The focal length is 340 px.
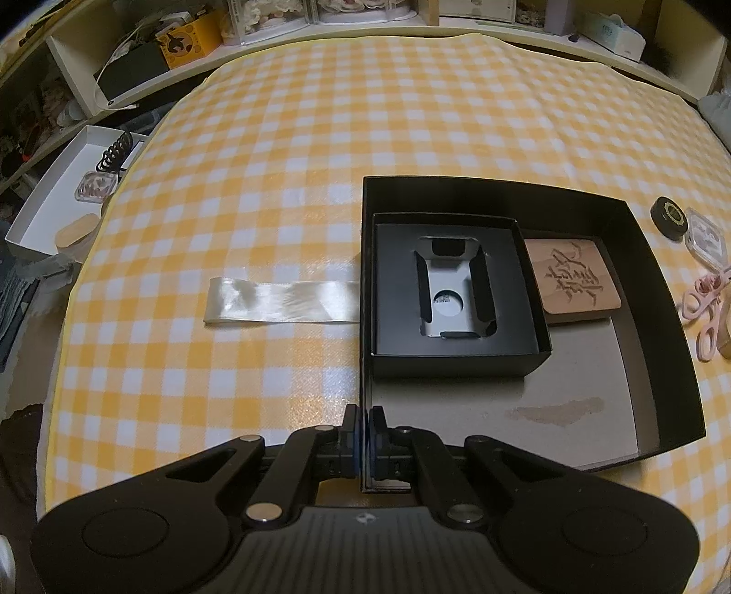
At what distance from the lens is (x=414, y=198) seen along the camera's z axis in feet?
0.663

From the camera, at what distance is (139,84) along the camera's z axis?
0.440 metres

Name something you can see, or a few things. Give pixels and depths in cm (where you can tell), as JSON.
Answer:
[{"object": "round black tin", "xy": [669, 217]}, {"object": "yellow-and-white checked cloth", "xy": [282, 150], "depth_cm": 28.9}, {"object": "grey moulded insert", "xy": [455, 293], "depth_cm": 21.1}, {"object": "tan carved wooden block", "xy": [572, 278], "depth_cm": 20.8}, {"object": "clear plastic case", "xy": [706, 236]}, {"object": "large black open cardboard box", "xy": [657, 293]}]

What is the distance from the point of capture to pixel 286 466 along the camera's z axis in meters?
0.077

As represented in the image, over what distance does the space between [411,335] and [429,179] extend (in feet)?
0.316

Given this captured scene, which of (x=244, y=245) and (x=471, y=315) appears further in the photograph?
(x=244, y=245)

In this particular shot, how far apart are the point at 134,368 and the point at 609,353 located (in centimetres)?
34.7

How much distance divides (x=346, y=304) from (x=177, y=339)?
0.125m

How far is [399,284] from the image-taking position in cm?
19.5

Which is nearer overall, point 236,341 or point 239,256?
point 236,341

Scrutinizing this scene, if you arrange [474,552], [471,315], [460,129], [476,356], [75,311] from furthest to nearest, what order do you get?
[460,129] → [75,311] → [471,315] → [476,356] → [474,552]

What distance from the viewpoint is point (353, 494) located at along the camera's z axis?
17.8 centimetres

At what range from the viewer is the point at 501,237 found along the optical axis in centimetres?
20.7

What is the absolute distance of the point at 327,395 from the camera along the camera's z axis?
0.205 meters

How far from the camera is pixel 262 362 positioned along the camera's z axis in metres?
0.214

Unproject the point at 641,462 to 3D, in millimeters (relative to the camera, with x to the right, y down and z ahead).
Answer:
(195, 91, 167)

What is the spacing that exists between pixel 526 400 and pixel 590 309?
8.1cm

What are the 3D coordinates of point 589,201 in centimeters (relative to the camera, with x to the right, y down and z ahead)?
(15.9, -9.3, 18.9)
